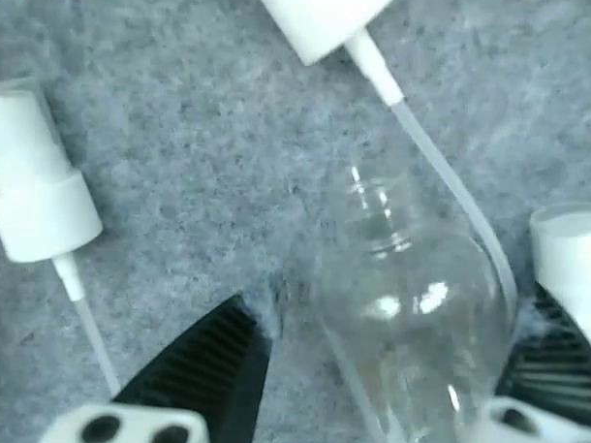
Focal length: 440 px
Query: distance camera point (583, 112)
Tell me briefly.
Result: The camera is 10.3 centimetres from point (583, 112).
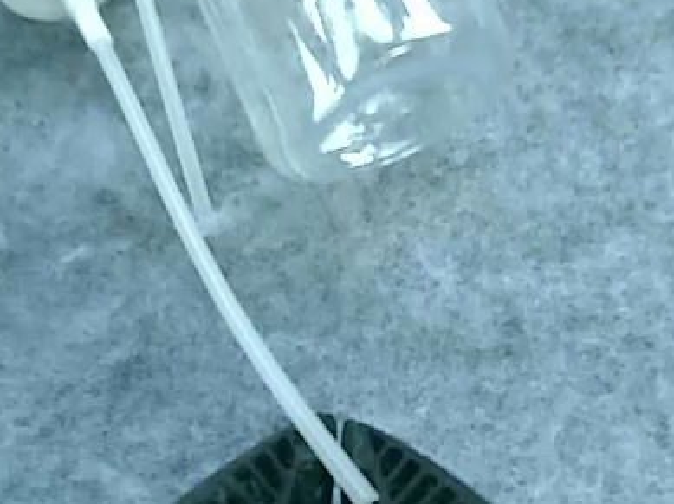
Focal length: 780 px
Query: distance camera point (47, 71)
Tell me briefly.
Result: The camera is 15.4 centimetres from point (47, 71).
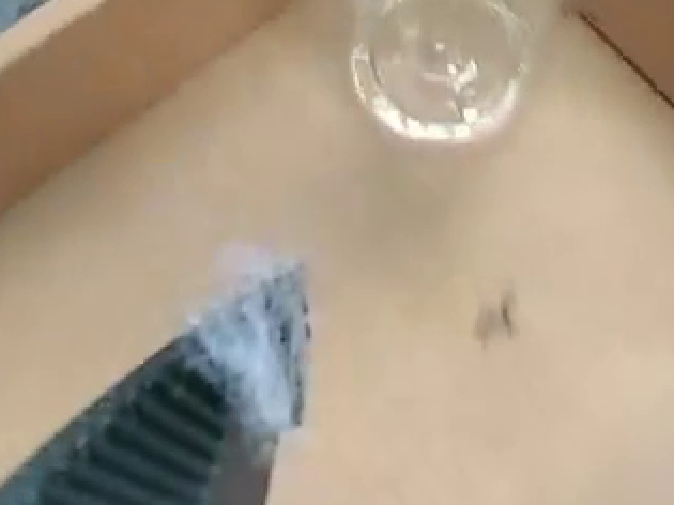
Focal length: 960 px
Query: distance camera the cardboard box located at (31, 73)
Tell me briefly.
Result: The camera is 15.6 centimetres from the cardboard box located at (31, 73).
